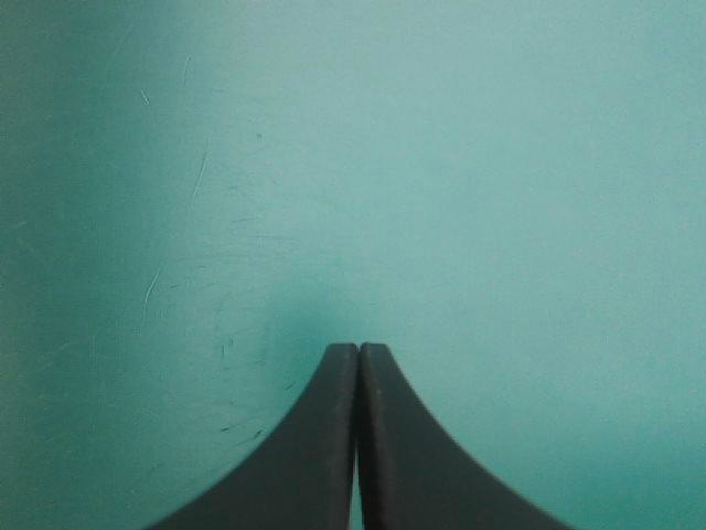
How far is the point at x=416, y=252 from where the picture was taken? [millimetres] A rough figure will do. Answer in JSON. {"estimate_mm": 345}
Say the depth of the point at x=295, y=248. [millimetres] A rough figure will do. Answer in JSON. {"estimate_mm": 339}
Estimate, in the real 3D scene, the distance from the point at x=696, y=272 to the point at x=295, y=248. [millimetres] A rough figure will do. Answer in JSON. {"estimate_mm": 262}
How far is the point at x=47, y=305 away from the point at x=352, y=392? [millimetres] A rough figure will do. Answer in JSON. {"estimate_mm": 286}
